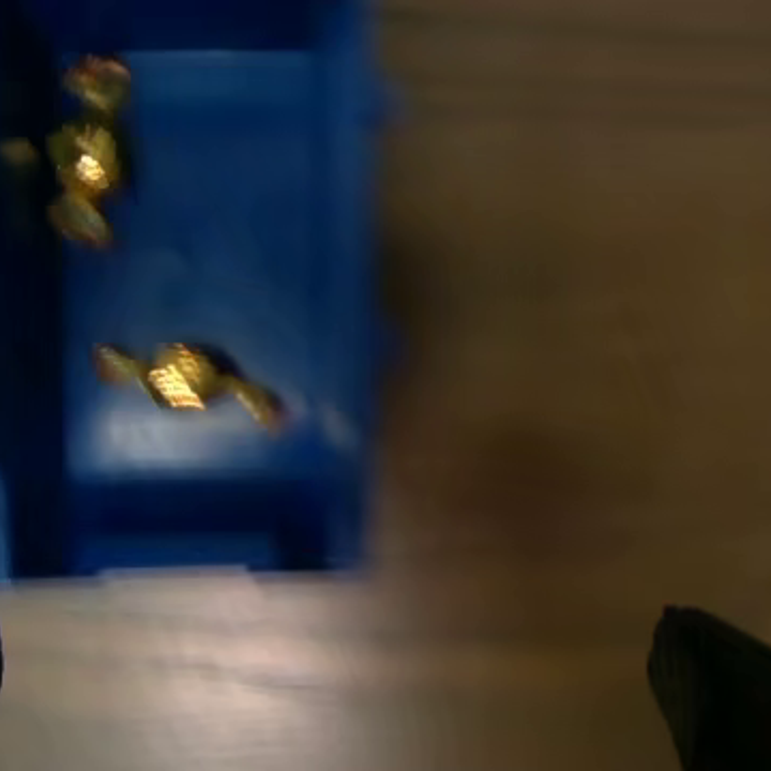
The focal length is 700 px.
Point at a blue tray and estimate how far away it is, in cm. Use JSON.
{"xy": [110, 482], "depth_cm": 22.8}
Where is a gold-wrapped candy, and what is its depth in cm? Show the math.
Pixel: (191, 375)
Opposite edges: (95, 359), (275, 396)
Apparent size = sqrt((275 - 95)**2 + (396 - 359)**2) = 184 px
Physical size ~ 5.9 cm
Distance from the camera = focal length * physical size / apparent size = 700 * 5.9 / 184 = 22.4 cm
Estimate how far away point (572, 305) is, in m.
0.24
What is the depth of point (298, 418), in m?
0.23
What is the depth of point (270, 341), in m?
0.23
